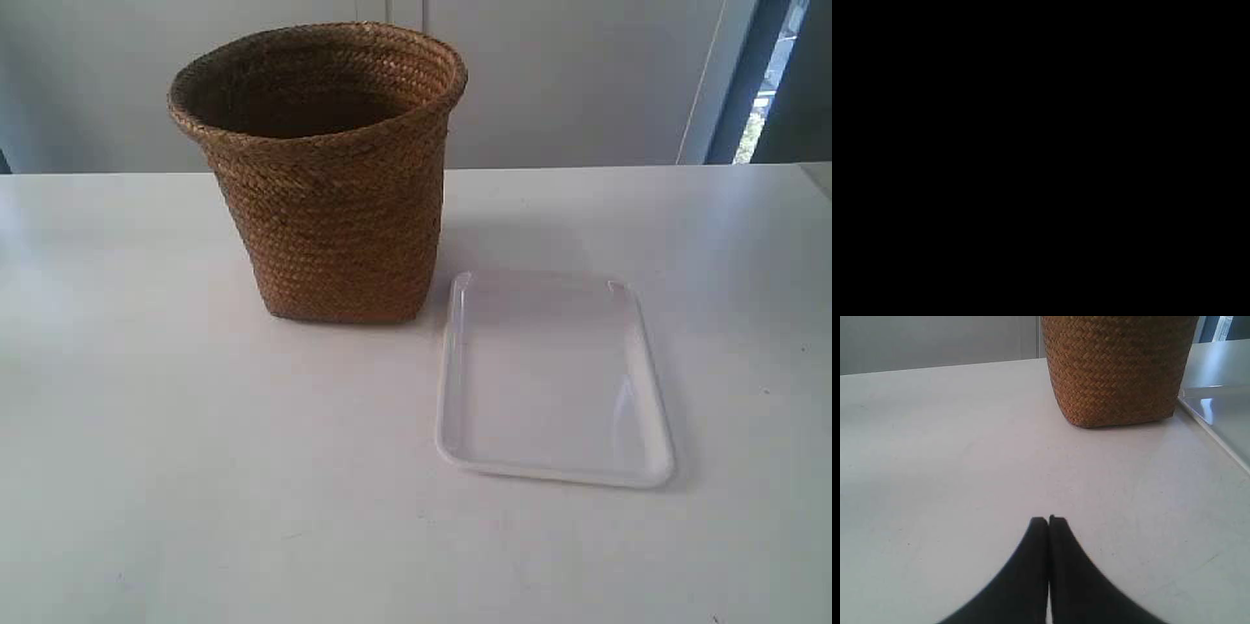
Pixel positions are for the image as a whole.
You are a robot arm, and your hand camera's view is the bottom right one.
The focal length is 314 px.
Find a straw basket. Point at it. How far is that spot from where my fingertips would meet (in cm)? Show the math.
Where the fingertips would meet: at (1048, 539), depth ≈ 12.0 cm
Straw basket: at (1115, 368), depth ≈ 39.6 cm
Forward = object depth − fingertip depth = 39.6 − 12.0 = 27.6 cm
Right of the fingertips ≈ 8.8 cm
Down from the fingertips ≈ -14.1 cm
Straight-line distance = √(forward² + right² + down²) = √(27.6² + 8.8² + (-14.1)²) = 32.2 cm
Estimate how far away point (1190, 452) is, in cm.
42.2
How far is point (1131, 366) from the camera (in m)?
0.40
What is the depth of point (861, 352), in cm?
99.6
